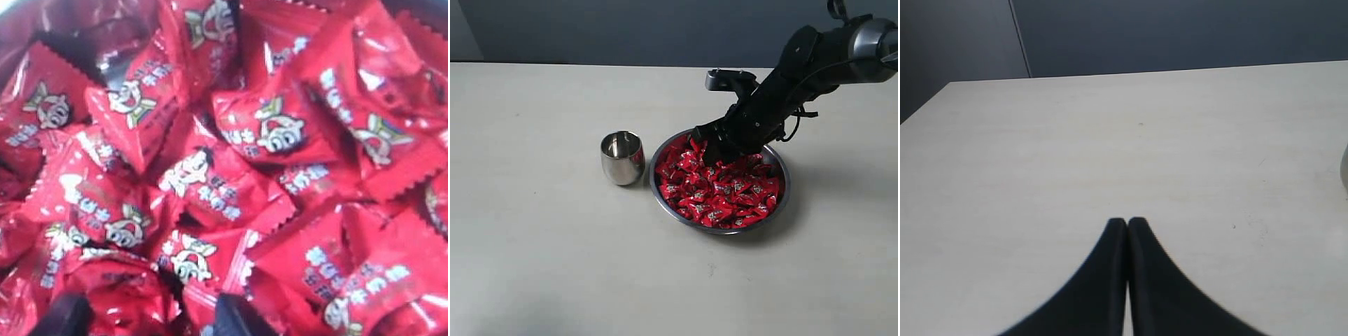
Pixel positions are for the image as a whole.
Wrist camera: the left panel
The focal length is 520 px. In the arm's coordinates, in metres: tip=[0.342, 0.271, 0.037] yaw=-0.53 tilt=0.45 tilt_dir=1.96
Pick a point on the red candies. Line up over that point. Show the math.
Red candies: at (135, 218)
Spot straight below the gripper: (183, 300)
Gap right in the image ≈ -0.014 m
Gap up in the image ≈ 0.022 m
Image right, in the arm's axes = (cos(yaw), sin(yaw)) = (cos(-0.53), sin(-0.53)) = (0.863, -0.506)
Image up, in the arm's axes = (-sin(yaw), cos(yaw)) = (0.506, 0.863)
Move = gap right × image right + gap up × image up = -0.014 × (0.863, -0.506) + 0.022 × (0.506, 0.863) = (-0.001, 0.026) m
Target = tip + move = (0.342, 0.271) + (-0.001, 0.026) = (0.341, 0.297) m
Length of the move = √((-0.001)² + 0.026²) = 0.026 m
Already lined up (within 0.02 m)? 0.026 ≥ 0.02, so no
